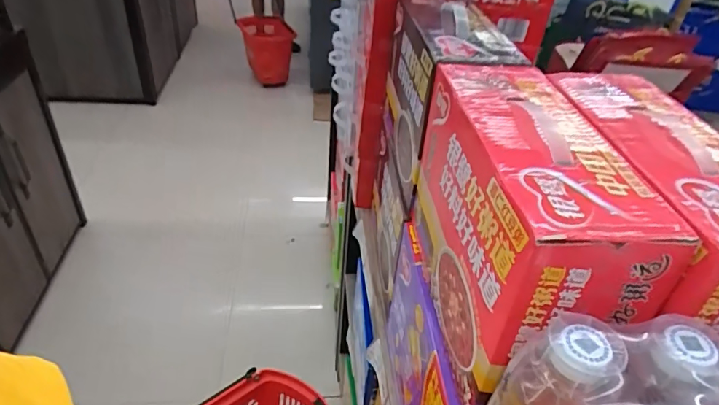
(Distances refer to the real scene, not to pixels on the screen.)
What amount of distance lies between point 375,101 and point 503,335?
1.944ft

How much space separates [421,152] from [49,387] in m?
0.424

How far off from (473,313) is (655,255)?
139 mm

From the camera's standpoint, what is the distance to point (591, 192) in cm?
33.4

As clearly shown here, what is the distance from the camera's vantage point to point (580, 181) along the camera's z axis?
0.340 m

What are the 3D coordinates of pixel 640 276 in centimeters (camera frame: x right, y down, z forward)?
(17.9, 4.7, 31.2)

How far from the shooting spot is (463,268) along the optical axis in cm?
41.6

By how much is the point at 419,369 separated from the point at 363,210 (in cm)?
50.9

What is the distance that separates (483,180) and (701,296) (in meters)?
0.159

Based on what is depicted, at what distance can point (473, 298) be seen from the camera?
391 millimetres

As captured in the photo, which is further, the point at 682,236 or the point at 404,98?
the point at 404,98

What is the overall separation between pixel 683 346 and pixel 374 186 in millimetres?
708

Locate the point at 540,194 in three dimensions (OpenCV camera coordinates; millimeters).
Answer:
(120, -5, 327)

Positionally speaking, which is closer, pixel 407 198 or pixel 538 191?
pixel 538 191

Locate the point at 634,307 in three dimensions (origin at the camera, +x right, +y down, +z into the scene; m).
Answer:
(0.185, 0.071, 0.329)

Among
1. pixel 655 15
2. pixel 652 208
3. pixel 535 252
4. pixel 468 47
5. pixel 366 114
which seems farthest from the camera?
pixel 655 15

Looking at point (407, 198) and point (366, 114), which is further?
point (366, 114)

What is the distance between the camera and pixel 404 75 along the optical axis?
682 millimetres

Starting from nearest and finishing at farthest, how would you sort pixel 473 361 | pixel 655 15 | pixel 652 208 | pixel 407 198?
pixel 652 208
pixel 473 361
pixel 407 198
pixel 655 15

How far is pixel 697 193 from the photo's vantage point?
34.1 cm

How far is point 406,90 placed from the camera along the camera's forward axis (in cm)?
66.2

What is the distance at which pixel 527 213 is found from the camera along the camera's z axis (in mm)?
314

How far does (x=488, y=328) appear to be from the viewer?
36.1cm
